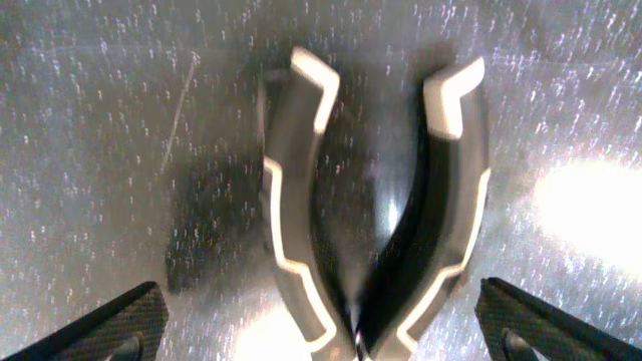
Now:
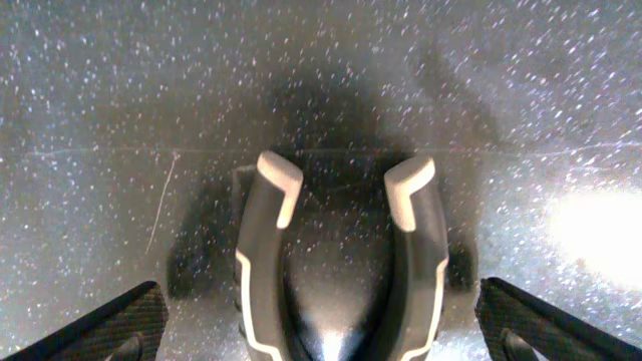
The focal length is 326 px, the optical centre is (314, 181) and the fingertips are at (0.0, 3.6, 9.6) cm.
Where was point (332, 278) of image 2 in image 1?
[361, 199]
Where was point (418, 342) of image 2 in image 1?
[456, 256]
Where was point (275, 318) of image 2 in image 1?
[306, 230]
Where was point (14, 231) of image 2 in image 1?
[13, 143]
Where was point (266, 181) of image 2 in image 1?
[302, 77]
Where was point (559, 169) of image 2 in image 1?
[605, 84]
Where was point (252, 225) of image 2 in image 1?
[286, 127]
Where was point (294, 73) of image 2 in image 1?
out of view
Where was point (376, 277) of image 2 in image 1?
[407, 198]
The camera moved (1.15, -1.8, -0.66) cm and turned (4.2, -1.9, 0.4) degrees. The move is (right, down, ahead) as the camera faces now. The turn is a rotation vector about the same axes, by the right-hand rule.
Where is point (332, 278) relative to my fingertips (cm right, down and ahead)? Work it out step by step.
In image 1: (361, 199)
Lens distortion: small
Corrected for the turn = (361, 199) rotated by (-4.2, 1.9, -0.4) degrees = (373, 223)
Shift in y = 223 − 278 = -55 px
Pixels from centre = 223 − 181 = 42 px
Depth = (focal length × move down − pixels from centre × move ahead) ÷ shift = (326 × (-1.8) − 42 × (-0.66)) ÷ (-55) = (-586.8 − (-27.72)) ÷ (-55) = -559.08 ÷ (-55) = 10.2 cm
Right of the camera = (x − centre x) × depth ÷ focal length = (332 − 314) × 10.2 ÷ 326 = 0.6 cm
Down from the camera = (y − centre y) × depth ÷ focal length = (278 − 181) × 10.2 ÷ 326 = 3.0 cm
From the fingertips = (right, down, depth) − fingertips = (0.6, 3.0, 10.2) − (0.0, 3.6, 9.6) = (0.6, -0.6, 0.6) cm
Between the fingers? maybe
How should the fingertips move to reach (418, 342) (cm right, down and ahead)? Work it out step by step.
In image 1: (456, 256)
Lens distortion: small
Corrected for the turn = (456, 256) rotated by (-4.2, 1.9, -0.4) degrees = (473, 282)
Shift in y = 282 − 342 = -60 px
Pixels from centre = 282 − 181 = 101 px
Depth = (focal length × move down − pixels from centre × move ahead) ÷ shift = (326 × (-1.8) − 101 × (-0.66)) ÷ (-60) = (-586.8 − (-66.66)) ÷ (-60) = -520.14 ÷ (-60) = 8.7 cm
Right of the camera = (x − centre x) × depth ÷ focal length = (418 − 314) × 8.7 ÷ 326 = 2.8 cm
Down from the camera = (y − centre y) × depth ÷ focal length = (342 − 181) × 8.7 ÷ 326 = 4.3 cm
From the fingertips = (right, down, depth) − fingertips = (2.8, 4.3, 8.7) − (0.0, 3.6, 9.6) = (2.8, 0.7, -0.9) cm
Between the fingers? maybe
